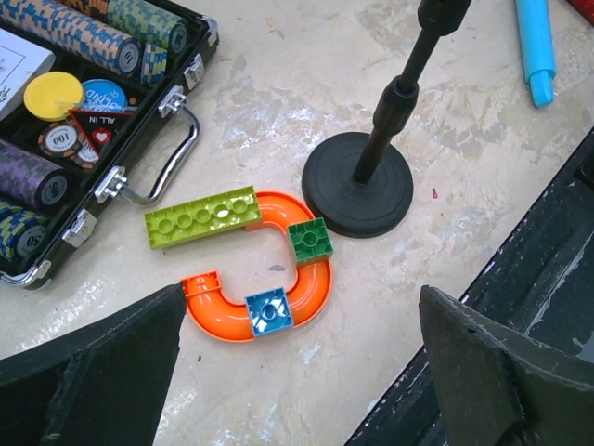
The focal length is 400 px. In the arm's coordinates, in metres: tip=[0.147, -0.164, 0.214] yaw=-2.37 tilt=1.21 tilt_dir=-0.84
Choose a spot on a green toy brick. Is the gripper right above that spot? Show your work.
Green toy brick: pixel (193, 220)
Where the gripper would land: (285, 341)
Offset right in the image ≈ -0.082 m
Offset up in the image ≈ 0.096 m
Image right, in the arm's axes = (cos(yaw), sin(yaw)) = (cos(-2.37), sin(-2.37)) = (-0.717, -0.697)
Image up, in the arm's axes = (-sin(yaw), cos(yaw)) = (0.697, -0.717)
Move = offset right * image right + offset up * image up = -0.082 * (-0.717, -0.697) + 0.096 * (0.697, -0.717) = (0.126, -0.012) m
New position = tip + move = (0.147, -0.164) + (0.126, -0.012) = (0.273, -0.176) m
Distance to move = sqrt(0.126^2 + (-0.012)^2) = 0.127 m
Lined up (within 0.02 m)? 0.127 >= 0.02, so no
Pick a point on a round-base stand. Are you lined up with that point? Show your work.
Round-base stand: pixel (362, 209)
Where the gripper would land: (285, 341)
Offset right in the image ≈ 0.068 m
Offset up in the image ≈ 0.119 m
Image right, in the arm's axes = (cos(yaw), sin(yaw)) = (cos(-2.37), sin(-2.37)) = (-0.717, -0.697)
Image up, in the arm's axes = (-sin(yaw), cos(yaw)) = (0.697, -0.717)
Move = offset right * image right + offset up * image up = 0.068 * (-0.717, -0.697) + 0.119 * (0.697, -0.717) = (0.034, -0.133) m
New position = tip + move = (0.147, -0.164) + (0.034, -0.133) = (0.181, -0.297) m
Distance to move = sqrt(0.034^2 + (-0.133)^2) = 0.137 m
Lined up (within 0.02 m)? 0.137 >= 0.02, so no
